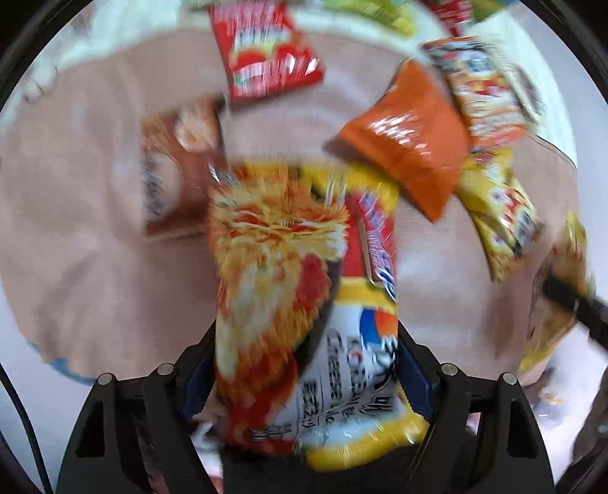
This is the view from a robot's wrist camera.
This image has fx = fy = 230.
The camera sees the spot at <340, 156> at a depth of 14 cm.
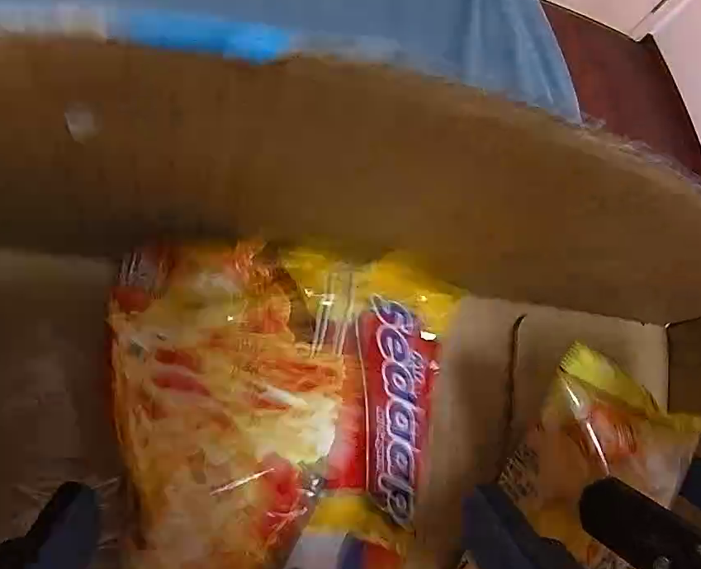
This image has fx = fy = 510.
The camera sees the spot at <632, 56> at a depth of 160 cm.
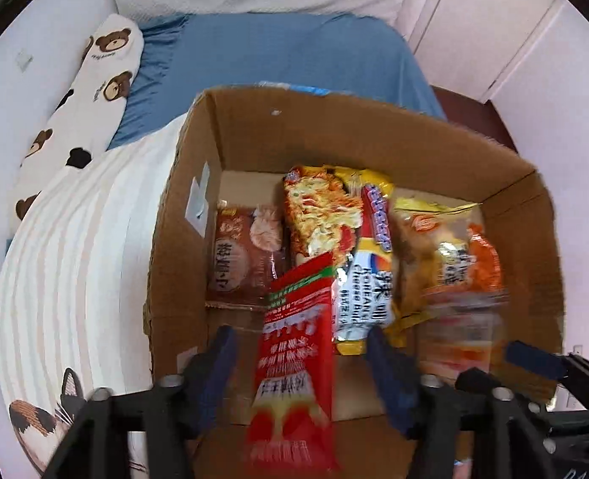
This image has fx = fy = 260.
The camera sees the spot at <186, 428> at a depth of 6 cm.
